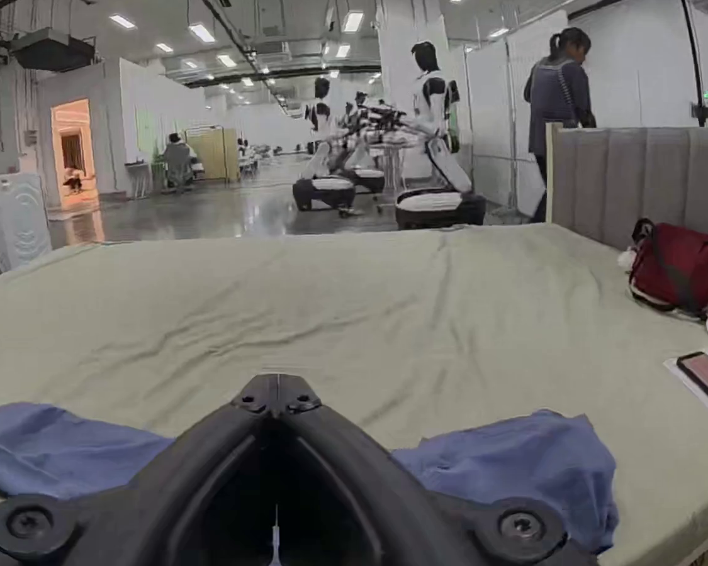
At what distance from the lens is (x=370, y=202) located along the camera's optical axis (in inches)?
174.35

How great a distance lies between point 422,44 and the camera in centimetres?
237.3

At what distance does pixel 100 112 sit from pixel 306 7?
547.6 centimetres

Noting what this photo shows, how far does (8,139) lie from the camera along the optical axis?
4.512 meters

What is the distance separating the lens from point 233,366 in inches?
19.37

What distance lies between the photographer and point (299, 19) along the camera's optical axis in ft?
22.762

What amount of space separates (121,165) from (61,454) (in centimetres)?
750.0

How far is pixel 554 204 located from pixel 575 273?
0.563 meters

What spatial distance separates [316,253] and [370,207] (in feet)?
10.411

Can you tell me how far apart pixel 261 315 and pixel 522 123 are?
331.8 centimetres

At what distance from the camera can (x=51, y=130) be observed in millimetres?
5249

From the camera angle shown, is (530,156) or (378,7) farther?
(378,7)

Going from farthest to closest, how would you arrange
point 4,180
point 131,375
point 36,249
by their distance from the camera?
point 36,249
point 4,180
point 131,375

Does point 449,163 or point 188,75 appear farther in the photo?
point 188,75

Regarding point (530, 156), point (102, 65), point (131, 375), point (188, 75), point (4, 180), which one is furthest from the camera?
point (188, 75)

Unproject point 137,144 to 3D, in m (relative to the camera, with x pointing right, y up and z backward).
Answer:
(-4.476, 2.834, -6.093)

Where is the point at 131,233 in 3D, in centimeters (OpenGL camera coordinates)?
(-246.3, 50.7, -342.2)

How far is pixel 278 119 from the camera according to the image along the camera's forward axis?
7.256 meters

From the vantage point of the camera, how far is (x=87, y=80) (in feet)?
16.520

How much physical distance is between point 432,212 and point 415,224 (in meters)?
0.159

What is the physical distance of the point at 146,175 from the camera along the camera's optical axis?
249.14 inches

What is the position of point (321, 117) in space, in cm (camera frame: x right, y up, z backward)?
(-31.1, 181.8, -365.3)

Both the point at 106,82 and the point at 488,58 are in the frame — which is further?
the point at 106,82
